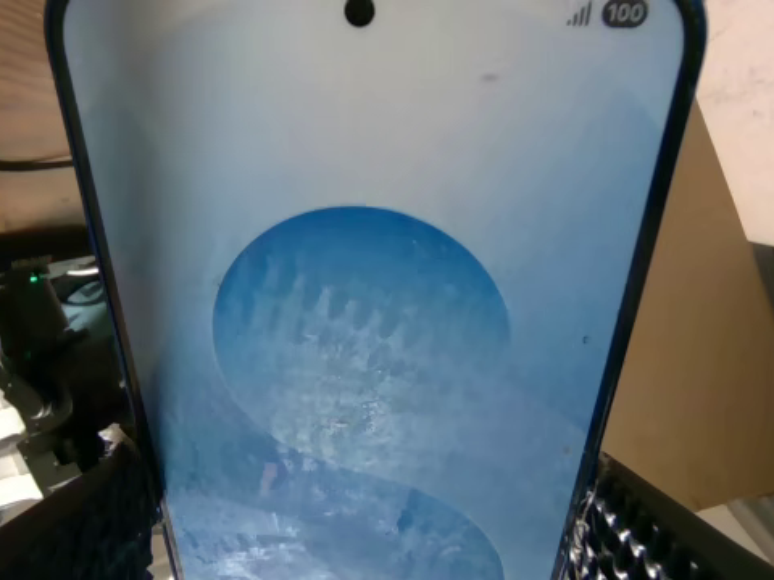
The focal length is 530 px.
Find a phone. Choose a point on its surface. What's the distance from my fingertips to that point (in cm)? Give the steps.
Where the fingertips would meet: at (364, 475), depth ≈ 9.5 cm
Phone: at (374, 168), depth ≈ 6.8 cm
Ahead = object depth − fingertip depth = 6.8 − 9.5 = -2.7 cm
Right of the fingertips ≈ 0.2 cm
Down from the fingertips ≈ -4.9 cm
Straight-line distance = √(ahead² + right² + down²) = √((-2.7)² + 0.2² + (-4.9)²) = 5.6 cm
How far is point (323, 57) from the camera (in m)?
0.063
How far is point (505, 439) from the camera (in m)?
0.082
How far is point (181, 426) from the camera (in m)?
0.086
